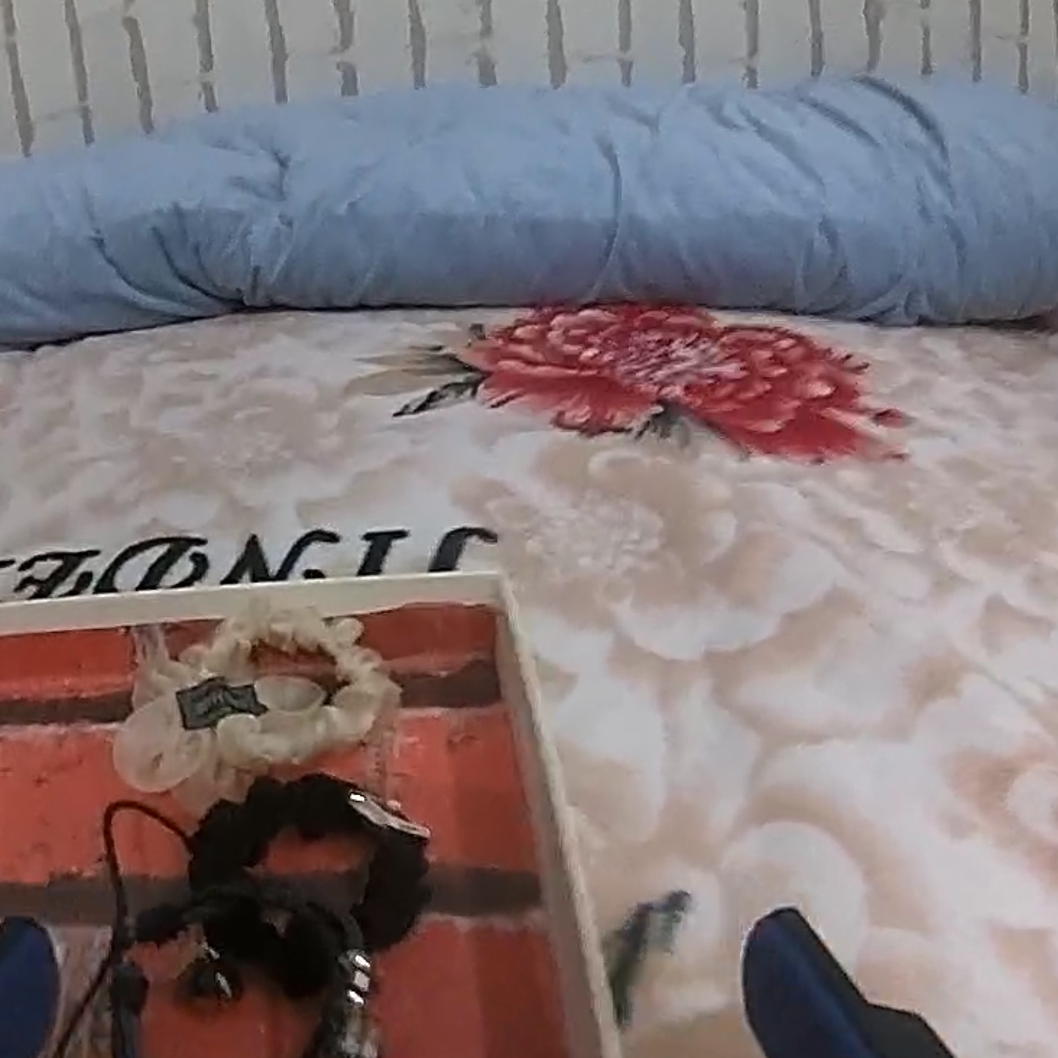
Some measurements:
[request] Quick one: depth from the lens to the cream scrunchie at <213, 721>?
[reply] 25.6 cm
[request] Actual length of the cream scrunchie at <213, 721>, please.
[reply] 8.4 cm
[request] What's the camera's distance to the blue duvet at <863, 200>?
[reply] 53.6 cm
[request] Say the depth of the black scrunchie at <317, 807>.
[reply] 22.9 cm
